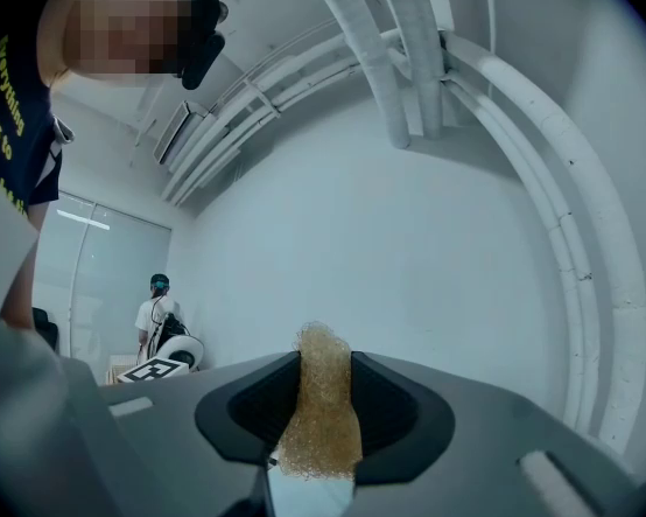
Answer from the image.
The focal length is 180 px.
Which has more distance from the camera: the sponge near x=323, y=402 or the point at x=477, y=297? the point at x=477, y=297
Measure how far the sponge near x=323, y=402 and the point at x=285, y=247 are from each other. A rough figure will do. 111 cm
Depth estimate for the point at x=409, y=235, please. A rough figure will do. 77 cm
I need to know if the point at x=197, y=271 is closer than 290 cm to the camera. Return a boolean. true
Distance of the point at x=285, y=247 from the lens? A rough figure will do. 116 cm
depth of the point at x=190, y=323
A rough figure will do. 174 cm
